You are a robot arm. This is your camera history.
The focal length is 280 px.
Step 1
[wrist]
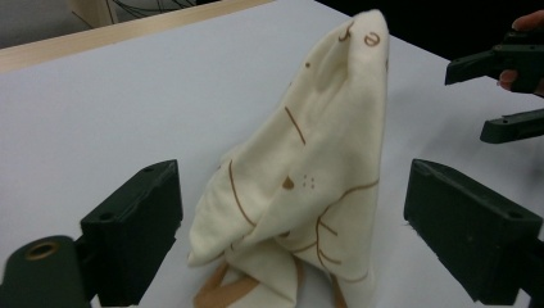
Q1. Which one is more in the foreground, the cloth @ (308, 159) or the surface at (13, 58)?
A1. the cloth @ (308, 159)

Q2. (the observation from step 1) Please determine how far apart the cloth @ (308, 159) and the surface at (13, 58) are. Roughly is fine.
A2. 43 cm

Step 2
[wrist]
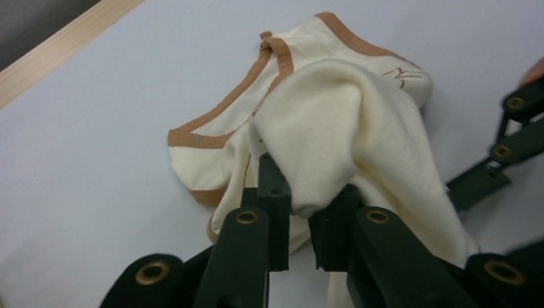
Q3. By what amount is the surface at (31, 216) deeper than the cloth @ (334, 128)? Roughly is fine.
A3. 13 cm

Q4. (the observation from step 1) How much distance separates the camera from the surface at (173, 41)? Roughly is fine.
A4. 40 cm

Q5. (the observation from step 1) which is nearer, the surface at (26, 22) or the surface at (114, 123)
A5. the surface at (114, 123)

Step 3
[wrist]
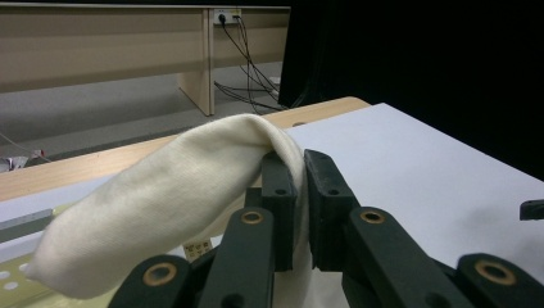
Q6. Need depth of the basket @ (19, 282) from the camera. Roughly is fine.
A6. 24 cm

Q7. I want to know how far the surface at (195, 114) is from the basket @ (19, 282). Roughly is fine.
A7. 177 cm

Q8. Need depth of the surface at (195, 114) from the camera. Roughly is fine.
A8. 194 cm

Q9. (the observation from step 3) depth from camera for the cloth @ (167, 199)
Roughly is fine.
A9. 10 cm

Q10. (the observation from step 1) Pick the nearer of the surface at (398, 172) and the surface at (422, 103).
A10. the surface at (398, 172)

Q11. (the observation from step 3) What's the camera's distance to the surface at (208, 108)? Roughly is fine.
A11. 190 cm

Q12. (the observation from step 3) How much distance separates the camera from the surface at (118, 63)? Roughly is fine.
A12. 145 cm

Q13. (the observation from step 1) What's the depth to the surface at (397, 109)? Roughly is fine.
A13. 35 cm

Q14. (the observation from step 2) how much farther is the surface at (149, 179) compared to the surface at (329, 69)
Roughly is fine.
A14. 12 cm

